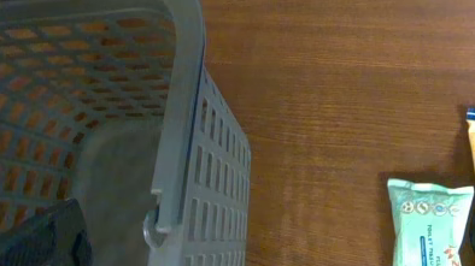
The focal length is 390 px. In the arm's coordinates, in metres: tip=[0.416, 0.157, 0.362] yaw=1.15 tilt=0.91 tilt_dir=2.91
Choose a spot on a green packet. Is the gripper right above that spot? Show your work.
Green packet: pixel (430, 206)
Going straight down, the gripper lands at: (359, 251)
Error right in the image ≈ 0.078 m
Error up in the image ≈ 0.041 m
Image right, in the arm's axes = (cos(yaw), sin(yaw)) = (cos(1.15), sin(1.15)) = (0.408, 0.913)
Image up, in the arm's axes = (-sin(yaw), cos(yaw)) = (-0.913, 0.408)
Move = error right * image right + error up * image up = 0.078 * (0.408, 0.913) + 0.041 * (-0.913, 0.408) = (-0.006, 0.088) m
Target = tip + move = (0.416, 0.157) + (-0.006, 0.088) = (0.410, 0.245) m
Length of the move = sqrt((-0.006)^2 + 0.088^2) = 0.088 m
Lined up (within 0.02 m)? 0.088 >= 0.02, so no
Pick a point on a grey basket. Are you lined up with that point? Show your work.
Grey basket: pixel (58, 101)
Going straight down, the gripper lands at: (359, 251)
Error right in the image ≈ -0.324 m
Error up in the image ≈ 0.154 m
Image right, in the arm's axes = (cos(yaw), sin(yaw)) = (cos(1.15), sin(1.15)) = (0.408, 0.913)
Image up, in the arm's axes = (-sin(yaw), cos(yaw)) = (-0.913, 0.408)
Move = error right * image right + error up * image up = -0.324 * (0.408, 0.913) + 0.154 * (-0.913, 0.408) = (-0.273, -0.233) m
Target = tip + move = (0.416, 0.157) + (-0.273, -0.233) = (0.143, -0.076) m
Length of the move = sqrt((-0.273)^2 + (-0.233)^2) = 0.359 m
Lined up (within 0.02 m)? 0.359 >= 0.02, so no
